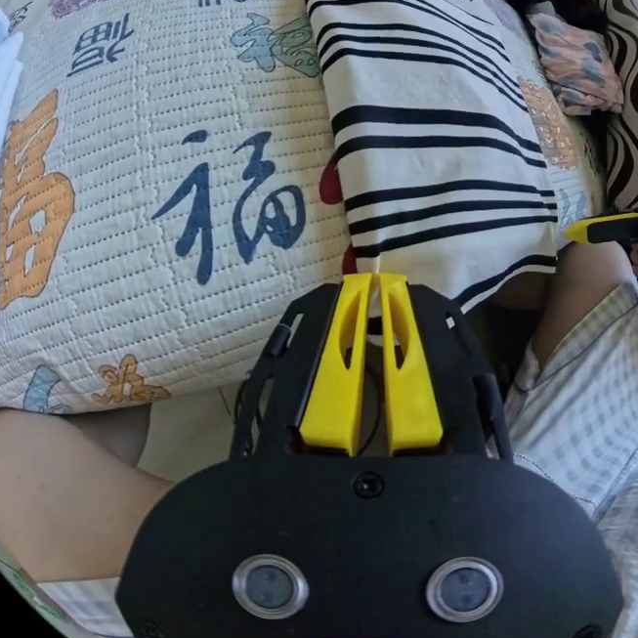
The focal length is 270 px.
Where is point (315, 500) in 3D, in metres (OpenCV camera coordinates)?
(-0.002, 0.038, 0.051)

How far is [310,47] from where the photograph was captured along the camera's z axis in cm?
15.4

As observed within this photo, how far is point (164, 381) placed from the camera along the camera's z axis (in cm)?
17.2

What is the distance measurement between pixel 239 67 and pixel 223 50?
0.024m

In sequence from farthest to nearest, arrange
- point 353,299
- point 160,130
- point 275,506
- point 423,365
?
point 160,130 → point 353,299 → point 423,365 → point 275,506

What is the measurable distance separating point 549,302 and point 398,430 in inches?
16.16

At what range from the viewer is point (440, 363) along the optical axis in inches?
3.04

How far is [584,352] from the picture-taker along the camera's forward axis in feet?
0.688

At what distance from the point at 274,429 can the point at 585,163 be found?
0.616 m

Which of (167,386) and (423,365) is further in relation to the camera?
(167,386)

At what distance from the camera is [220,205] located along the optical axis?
0.158 m

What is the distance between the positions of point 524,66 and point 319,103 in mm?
408

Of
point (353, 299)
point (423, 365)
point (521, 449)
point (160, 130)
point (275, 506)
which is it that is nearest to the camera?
point (275, 506)

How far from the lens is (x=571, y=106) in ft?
0.822

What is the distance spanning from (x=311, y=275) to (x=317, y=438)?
0.409 ft

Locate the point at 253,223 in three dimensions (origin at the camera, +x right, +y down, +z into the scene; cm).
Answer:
(-4.3, -5.8, 16.4)

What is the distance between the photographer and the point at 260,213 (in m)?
0.165

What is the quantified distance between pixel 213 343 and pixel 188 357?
20 mm

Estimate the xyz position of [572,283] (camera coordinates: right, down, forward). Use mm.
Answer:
(354, -35, 277)

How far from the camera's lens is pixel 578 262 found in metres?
0.277

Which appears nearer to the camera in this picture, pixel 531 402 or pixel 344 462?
pixel 344 462

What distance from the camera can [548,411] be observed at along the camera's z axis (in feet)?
0.650

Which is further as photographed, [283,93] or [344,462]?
[283,93]
